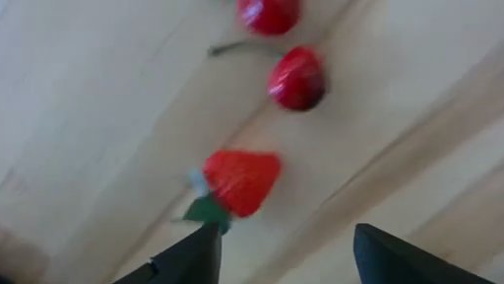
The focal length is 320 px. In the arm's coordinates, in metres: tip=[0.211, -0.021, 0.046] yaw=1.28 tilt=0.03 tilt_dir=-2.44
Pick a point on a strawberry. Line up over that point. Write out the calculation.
Strawberry: at (240, 182)
Going straight down, the gripper lands at: (283, 187)
Error right in the picture ≈ -0.019 m
Error up in the picture ≈ 0.011 m
Picture right, in the arm's axes = (cos(yaw), sin(yaw)) = (cos(1.28), sin(1.28)) = (0.287, 0.958)
Picture up, in the arm's axes = (-sin(yaw), cos(yaw)) = (-0.958, 0.287)
Move = error right × picture right + error up × picture up = -0.019 × (0.287, 0.958) + 0.011 × (-0.958, 0.287) = (-0.016, -0.015) m
Goal = tip + move = (0.211, -0.021) + (-0.016, -0.015) = (0.195, -0.036) m
Distance to move = √((-0.016)² + (-0.015)²) = 0.022 m
Already lined up (within 0.02 m)? 0.022 ≥ 0.02, so no
